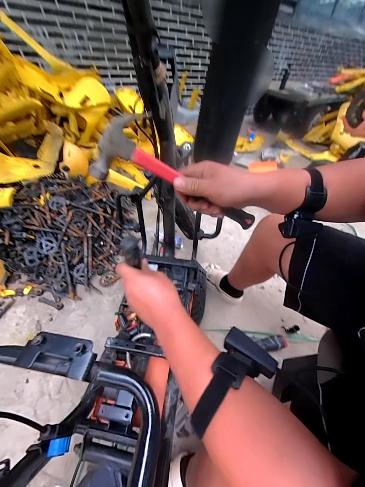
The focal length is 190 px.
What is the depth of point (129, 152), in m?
0.278
